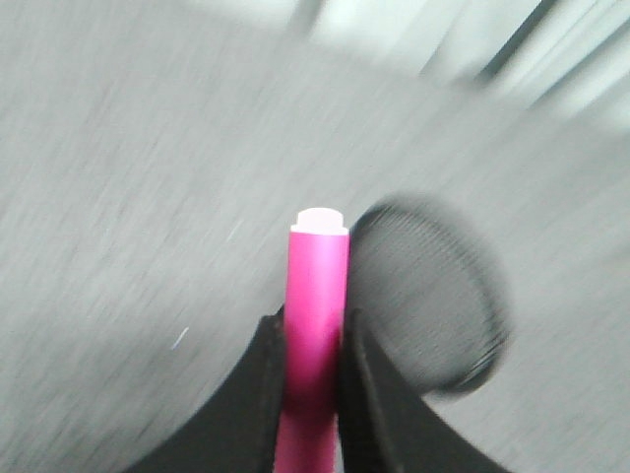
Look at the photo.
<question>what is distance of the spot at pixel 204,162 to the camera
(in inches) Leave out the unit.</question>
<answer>13.0</answer>
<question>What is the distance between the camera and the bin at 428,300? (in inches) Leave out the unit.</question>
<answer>9.5</answer>
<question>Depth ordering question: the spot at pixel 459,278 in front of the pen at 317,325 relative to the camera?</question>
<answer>No</answer>
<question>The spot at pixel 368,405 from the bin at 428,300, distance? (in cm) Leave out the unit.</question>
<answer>17.2</answer>
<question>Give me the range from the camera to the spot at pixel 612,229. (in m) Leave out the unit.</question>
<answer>0.535</answer>
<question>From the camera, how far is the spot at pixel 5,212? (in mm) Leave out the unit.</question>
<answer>254</answer>
